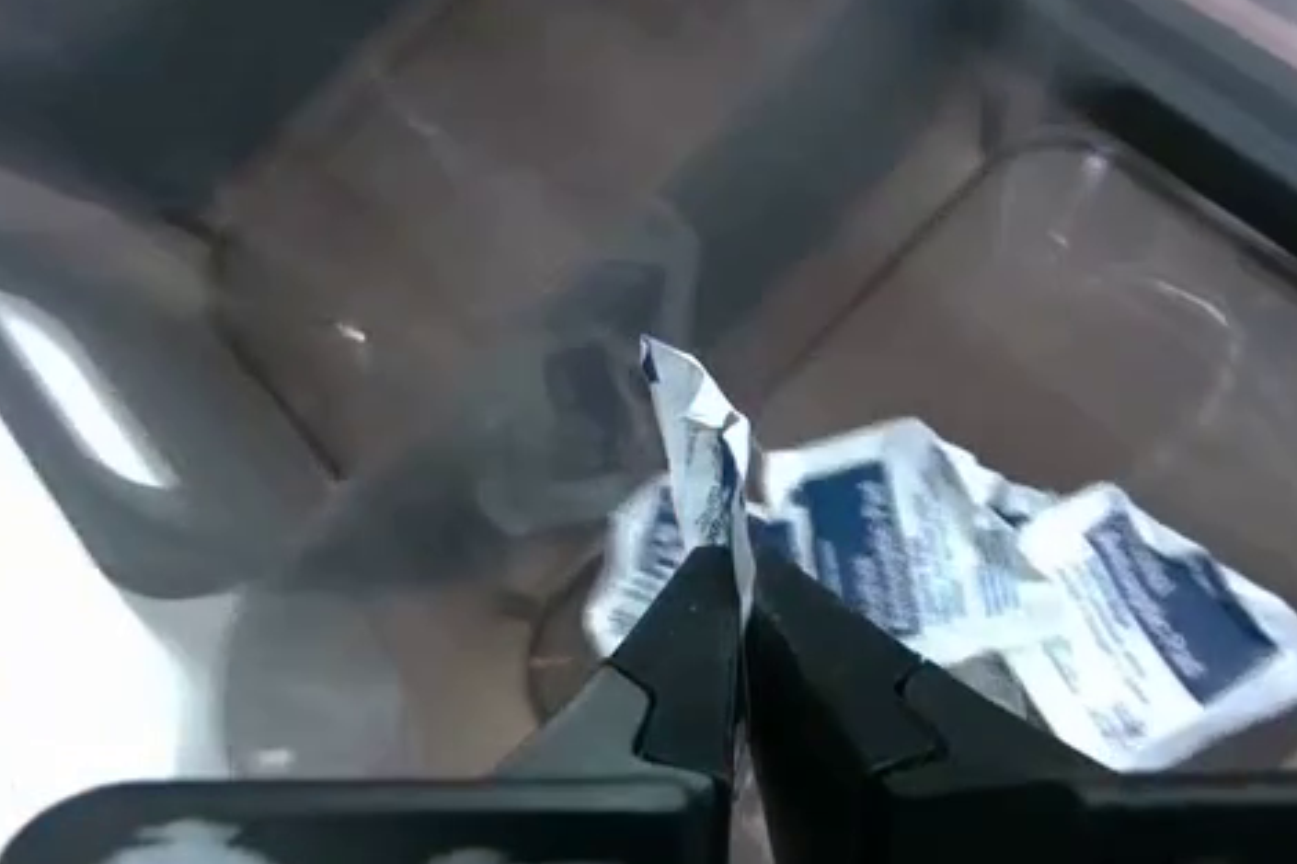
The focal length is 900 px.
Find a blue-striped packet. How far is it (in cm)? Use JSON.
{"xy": [878, 492], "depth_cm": 17.6}
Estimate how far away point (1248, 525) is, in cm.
17.0
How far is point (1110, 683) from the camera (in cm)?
16.1
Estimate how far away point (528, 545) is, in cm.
20.2
